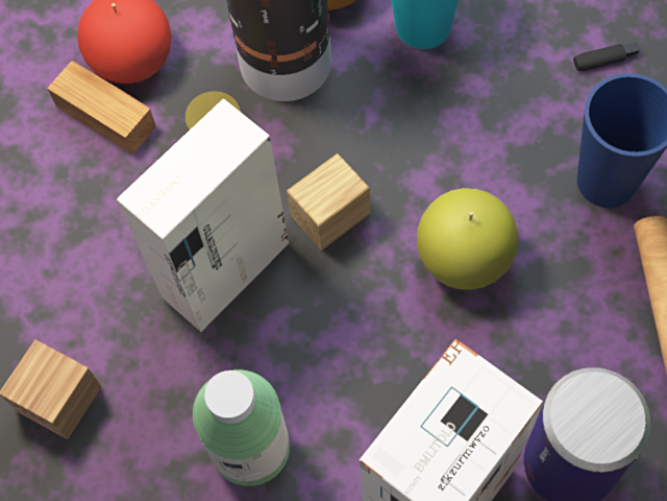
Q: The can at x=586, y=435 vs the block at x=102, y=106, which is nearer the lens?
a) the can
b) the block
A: a) the can
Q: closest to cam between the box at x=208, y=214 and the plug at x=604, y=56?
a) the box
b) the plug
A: a) the box
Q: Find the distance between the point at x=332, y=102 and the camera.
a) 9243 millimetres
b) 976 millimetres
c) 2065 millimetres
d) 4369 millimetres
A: b) 976 millimetres
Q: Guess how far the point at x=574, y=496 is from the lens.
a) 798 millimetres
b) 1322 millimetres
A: a) 798 millimetres
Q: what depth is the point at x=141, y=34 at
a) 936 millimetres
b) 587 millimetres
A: a) 936 millimetres
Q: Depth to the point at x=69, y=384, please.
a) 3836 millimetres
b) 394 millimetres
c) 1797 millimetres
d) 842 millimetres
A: d) 842 millimetres
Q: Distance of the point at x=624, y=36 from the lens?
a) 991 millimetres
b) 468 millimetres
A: a) 991 millimetres
